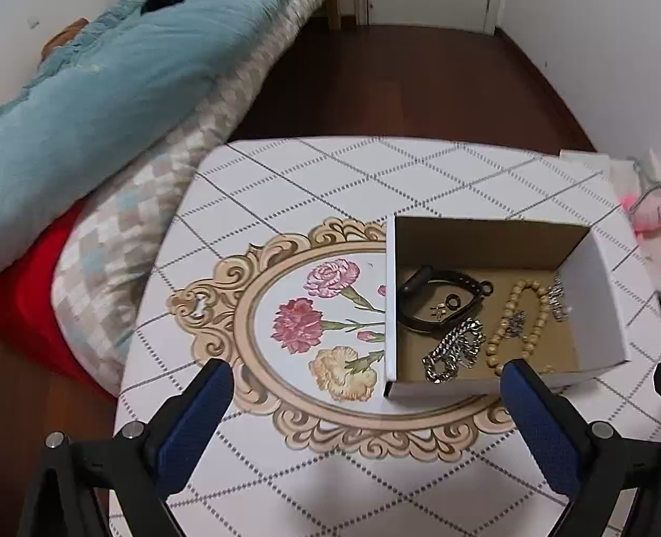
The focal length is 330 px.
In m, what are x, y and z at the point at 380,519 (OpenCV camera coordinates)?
(0.030, 0.183, 0.183)

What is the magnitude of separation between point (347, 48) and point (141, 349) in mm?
1747

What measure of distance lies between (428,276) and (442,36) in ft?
6.555

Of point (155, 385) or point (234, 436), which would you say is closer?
point (234, 436)

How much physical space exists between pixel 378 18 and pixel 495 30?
79.4 cm

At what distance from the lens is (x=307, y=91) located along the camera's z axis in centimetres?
123.1

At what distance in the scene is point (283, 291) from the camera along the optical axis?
285 millimetres

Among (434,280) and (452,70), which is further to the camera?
(452,70)

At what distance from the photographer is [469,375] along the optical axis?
227mm

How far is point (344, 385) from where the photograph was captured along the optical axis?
238 millimetres

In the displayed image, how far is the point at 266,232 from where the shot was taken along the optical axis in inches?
12.57

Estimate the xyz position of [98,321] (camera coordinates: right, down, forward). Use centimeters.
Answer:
(-25.7, 5.7, 28.8)

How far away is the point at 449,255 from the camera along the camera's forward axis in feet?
0.840

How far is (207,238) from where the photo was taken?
0.324 m

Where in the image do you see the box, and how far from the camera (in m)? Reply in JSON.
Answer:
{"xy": [598, 298], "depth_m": 0.191}

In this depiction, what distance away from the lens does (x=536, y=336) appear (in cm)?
22.7

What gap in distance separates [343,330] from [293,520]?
16.1 cm
